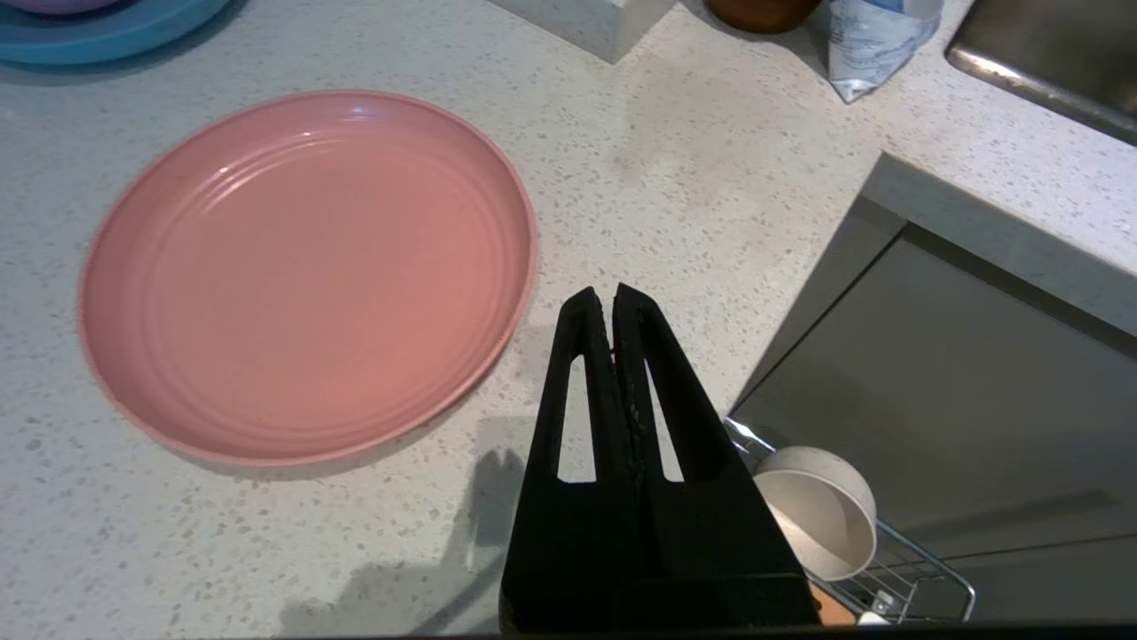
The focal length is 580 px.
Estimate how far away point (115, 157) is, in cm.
33.2
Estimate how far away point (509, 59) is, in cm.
37.0
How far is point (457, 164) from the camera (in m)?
0.313
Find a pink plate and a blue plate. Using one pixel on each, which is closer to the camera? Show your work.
Pink plate: pixel (303, 276), depth ≈ 29.0 cm
Blue plate: pixel (97, 28), depth ≈ 34.7 cm
Depths: 29.0 < 34.7
Answer: pink plate
